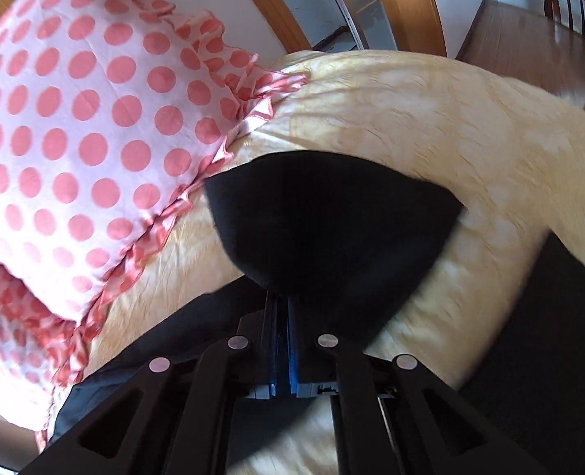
Q: What's the camera's distance to the surface at (126, 266)? Tell me briefly.
A: Around 23.4 cm.
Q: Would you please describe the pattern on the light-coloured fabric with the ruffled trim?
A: It has pink polka dots on a pale background.
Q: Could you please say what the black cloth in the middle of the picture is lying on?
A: A pale yellowish fabric surface
Q: Compare the depth of the surface at (415, 59) and the yellow bedspread @ (427, 126). Which is farther? Tell me briefly.
A: The surface at (415, 59) sits farther back.
Q: Tell me the distance between the surface at (129, 212) and the yellow bedspread @ (427, 126). Tell me briefly.
A: approx 25.8 cm
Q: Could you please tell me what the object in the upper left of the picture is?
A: It is a pillow with a ruffled edge.
